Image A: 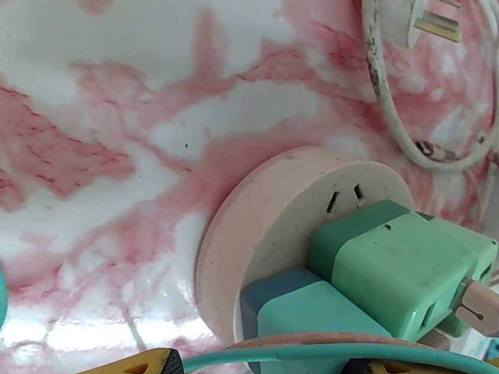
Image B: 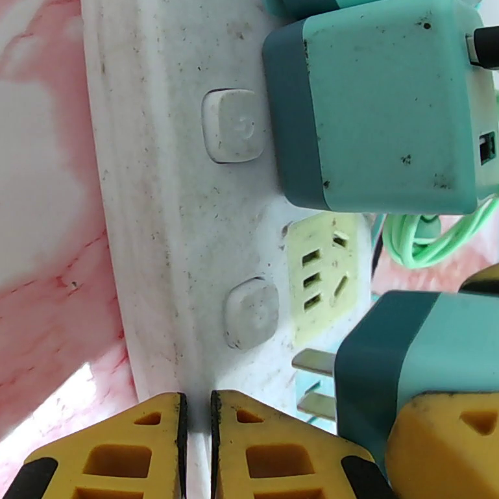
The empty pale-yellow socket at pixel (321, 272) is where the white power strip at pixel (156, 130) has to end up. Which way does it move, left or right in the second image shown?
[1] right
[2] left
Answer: [1] right
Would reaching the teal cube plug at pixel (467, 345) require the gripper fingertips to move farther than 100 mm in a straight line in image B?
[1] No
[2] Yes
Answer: [1] No
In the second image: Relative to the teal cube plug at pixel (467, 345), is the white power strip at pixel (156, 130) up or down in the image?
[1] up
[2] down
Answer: [1] up
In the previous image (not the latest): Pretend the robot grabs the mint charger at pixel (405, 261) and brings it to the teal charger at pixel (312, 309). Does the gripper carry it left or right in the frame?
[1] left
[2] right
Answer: [1] left
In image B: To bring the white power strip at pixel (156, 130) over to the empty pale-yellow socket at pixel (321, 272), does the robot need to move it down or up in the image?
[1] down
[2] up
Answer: [1] down
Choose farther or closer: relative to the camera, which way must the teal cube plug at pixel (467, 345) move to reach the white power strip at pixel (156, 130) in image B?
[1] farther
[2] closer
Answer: [1] farther
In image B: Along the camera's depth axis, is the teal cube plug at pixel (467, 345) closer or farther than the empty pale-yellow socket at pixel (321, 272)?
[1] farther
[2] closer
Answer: [2] closer
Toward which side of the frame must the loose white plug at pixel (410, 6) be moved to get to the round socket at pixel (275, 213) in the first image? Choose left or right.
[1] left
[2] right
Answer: [1] left
